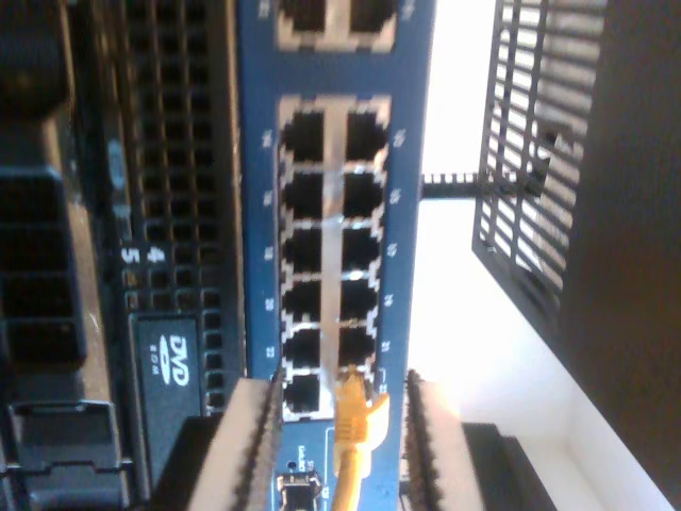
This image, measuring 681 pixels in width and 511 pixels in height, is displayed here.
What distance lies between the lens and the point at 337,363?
181mm

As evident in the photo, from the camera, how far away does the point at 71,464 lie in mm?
168

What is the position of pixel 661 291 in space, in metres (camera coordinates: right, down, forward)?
(0.157, 0.019, 0.328)

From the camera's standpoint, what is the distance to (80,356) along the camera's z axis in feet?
0.50

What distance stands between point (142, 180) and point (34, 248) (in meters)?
0.03

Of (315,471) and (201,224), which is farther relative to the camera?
(315,471)

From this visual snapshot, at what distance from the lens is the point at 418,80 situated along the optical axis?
0.497ft

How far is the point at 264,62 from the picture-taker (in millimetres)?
144

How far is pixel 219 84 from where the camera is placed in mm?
138

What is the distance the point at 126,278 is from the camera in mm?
150

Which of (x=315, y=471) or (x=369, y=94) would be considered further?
(x=315, y=471)

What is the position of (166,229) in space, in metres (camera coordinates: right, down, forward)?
(-0.041, -0.005, 0.147)

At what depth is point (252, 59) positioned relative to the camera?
0.14 m

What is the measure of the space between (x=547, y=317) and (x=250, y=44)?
0.37 metres

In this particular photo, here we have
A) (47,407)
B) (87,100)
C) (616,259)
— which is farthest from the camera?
(616,259)

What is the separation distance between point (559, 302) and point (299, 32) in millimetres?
347

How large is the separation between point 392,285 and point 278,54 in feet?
0.22
